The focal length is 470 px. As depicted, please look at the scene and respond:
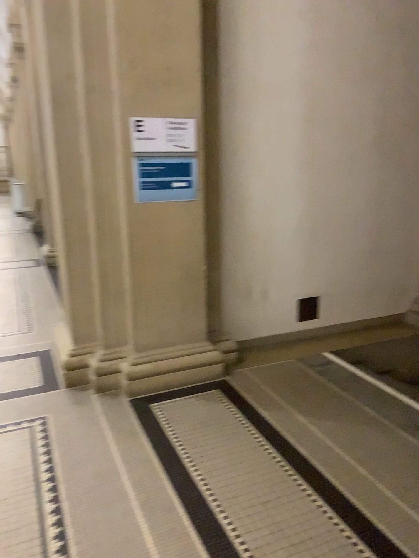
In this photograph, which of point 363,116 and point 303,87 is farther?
point 363,116

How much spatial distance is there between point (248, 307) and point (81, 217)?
1507 mm

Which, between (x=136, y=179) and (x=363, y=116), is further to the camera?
(x=363, y=116)

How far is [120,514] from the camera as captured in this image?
211 centimetres

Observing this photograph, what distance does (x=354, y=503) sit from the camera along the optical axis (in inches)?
84.6

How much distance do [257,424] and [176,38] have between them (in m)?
2.40

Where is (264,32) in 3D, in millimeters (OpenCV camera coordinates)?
(395, -1789, 3386)

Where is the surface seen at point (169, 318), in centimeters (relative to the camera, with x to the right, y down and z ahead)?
(-28, 28, 328)

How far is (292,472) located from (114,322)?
62.0 inches

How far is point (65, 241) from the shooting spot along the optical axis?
3.25 metres

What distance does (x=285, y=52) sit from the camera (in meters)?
3.49

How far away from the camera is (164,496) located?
2.21 metres

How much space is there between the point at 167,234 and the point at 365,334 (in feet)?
7.37

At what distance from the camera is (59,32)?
2946 millimetres

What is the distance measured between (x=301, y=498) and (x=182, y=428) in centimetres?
85

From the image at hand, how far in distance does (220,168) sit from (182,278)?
0.88 m

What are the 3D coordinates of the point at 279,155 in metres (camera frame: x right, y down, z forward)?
(0.55, -0.97, 3.66)

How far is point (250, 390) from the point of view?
10.6 feet

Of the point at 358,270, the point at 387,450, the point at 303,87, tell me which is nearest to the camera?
the point at 387,450

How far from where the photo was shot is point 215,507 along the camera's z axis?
213 centimetres

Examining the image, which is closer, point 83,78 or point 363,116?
point 83,78

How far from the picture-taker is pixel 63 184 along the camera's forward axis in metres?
3.16

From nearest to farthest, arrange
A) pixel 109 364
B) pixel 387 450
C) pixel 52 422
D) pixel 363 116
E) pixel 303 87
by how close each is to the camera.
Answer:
pixel 387 450 → pixel 52 422 → pixel 109 364 → pixel 303 87 → pixel 363 116
